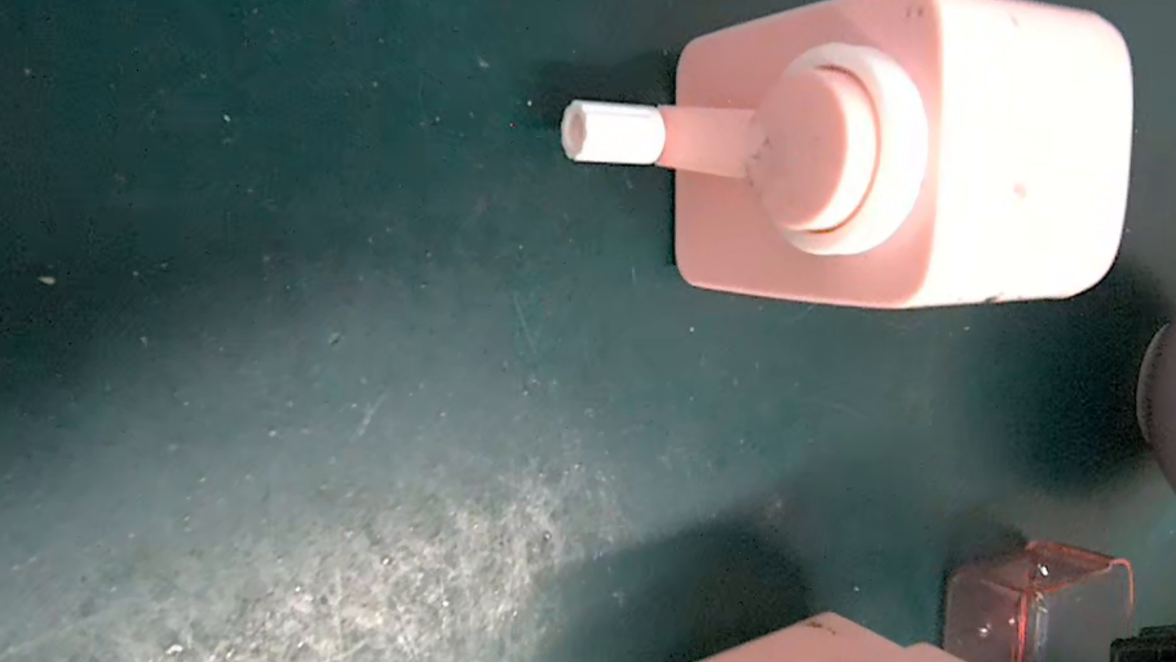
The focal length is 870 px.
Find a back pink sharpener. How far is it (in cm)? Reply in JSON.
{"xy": [897, 133], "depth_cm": 13.9}
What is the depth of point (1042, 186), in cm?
15.7
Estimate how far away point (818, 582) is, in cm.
25.1
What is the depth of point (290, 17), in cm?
15.8
